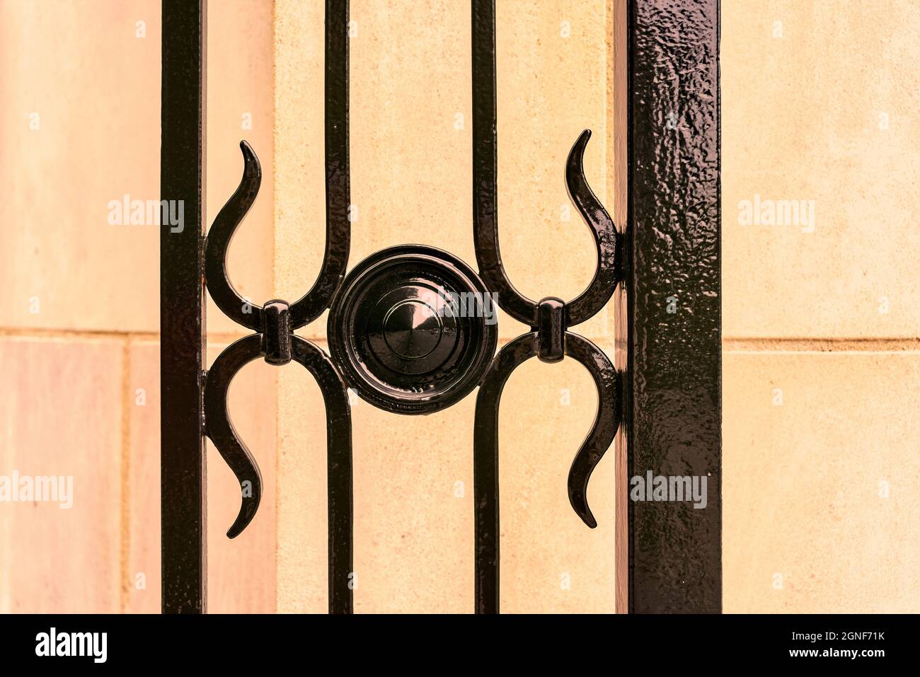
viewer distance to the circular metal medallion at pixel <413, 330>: 35 cm.
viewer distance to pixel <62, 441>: 49 cm.
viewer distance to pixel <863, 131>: 51 cm.
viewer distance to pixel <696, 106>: 36 cm.
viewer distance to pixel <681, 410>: 37 cm.
